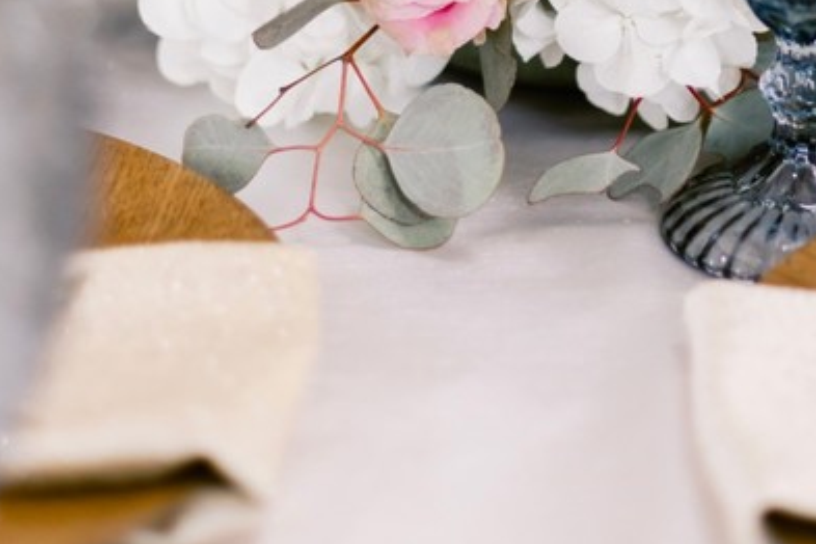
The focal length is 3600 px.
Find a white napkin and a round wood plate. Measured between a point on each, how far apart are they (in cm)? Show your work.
White napkin: at (173, 376), depth ≈ 82.3 cm
Round wood plate: at (113, 511), depth ≈ 78.3 cm
Difference in the image plane ≈ 2.5 cm
Depth difference = 82.3 - 78.3 = 4.0 cm
Total distance = sqrt(difference in the image plane^2 + depth difference^2) = sqrt(2.5^2 + 4.0^2) = 4.7 cm
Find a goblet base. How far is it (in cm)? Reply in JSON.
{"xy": [769, 206], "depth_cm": 95.2}
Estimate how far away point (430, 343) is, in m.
0.908
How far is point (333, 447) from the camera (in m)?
0.857
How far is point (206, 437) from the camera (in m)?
0.796
